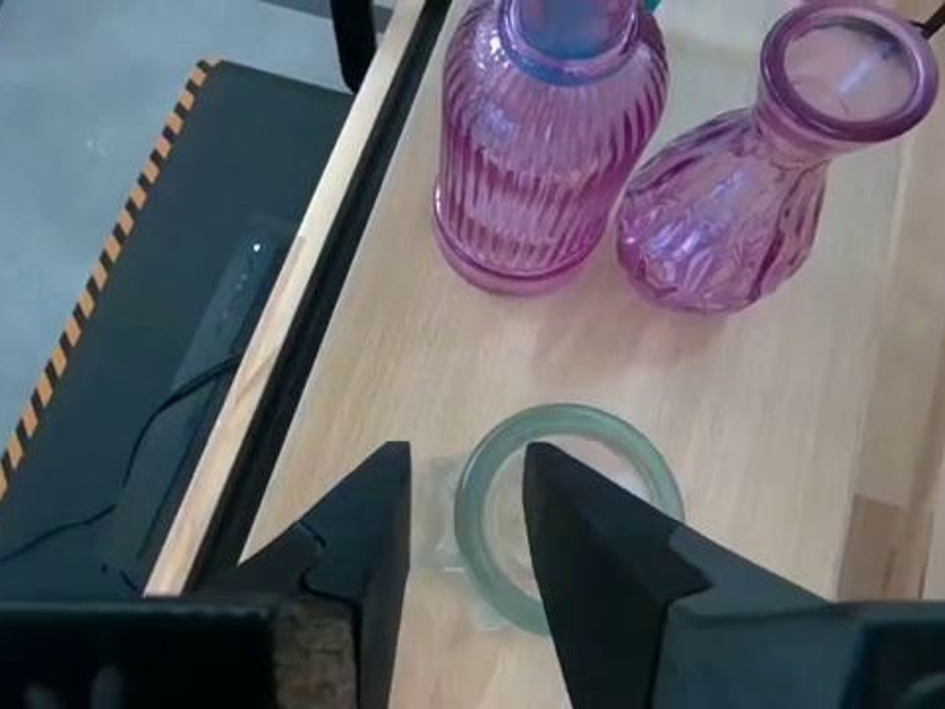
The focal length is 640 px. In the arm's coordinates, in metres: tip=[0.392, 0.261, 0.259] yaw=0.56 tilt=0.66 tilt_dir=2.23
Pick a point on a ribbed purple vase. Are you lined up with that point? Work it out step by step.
Ribbed purple vase: pixel (556, 62)
Where the gripper would land if it went straight down: (474, 519)
Error right in the picture ≈ 0.021 m
Error up in the picture ≈ 0.096 m
Picture right, in the arm's axes = (cos(yaw), sin(yaw)) = (cos(0.56), sin(0.56)) = (0.847, 0.531)
Picture up, in the arm's axes = (-sin(yaw), cos(yaw)) = (-0.531, 0.847)
Move = error right * picture right + error up * picture up = 0.021 * (0.847, 0.531) + 0.096 * (-0.531, 0.847) = (-0.033, 0.092) m
Goal = tip + move = (0.392, 0.261) + (-0.033, 0.092) = (0.359, 0.353) m
Length of the move = sqrt((-0.033)^2 + 0.092^2) = 0.098 m
Lined up (within 0.02 m)? 0.098 >= 0.02, so no
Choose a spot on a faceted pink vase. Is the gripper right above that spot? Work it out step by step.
Faceted pink vase: pixel (725, 195)
Where the gripper would land if it went straight down: (474, 519)
Error right in the picture ≈ 0.073 m
Error up in the picture ≈ 0.083 m
Picture right, in the arm's axes = (cos(yaw), sin(yaw)) = (cos(0.56), sin(0.56)) = (0.847, 0.531)
Picture up, in the arm's axes = (-sin(yaw), cos(yaw)) = (-0.531, 0.847)
Move = error right * picture right + error up * picture up = 0.073 * (0.847, 0.531) + 0.083 * (-0.531, 0.847) = (0.018, 0.109) m
Goal = tip + move = (0.392, 0.261) + (0.018, 0.109) = (0.410, 0.370) m
Length of the move = sqrt(0.018^2 + 0.109^2) = 0.110 m
Lined up (within 0.02 m)? 0.110 >= 0.02, so no
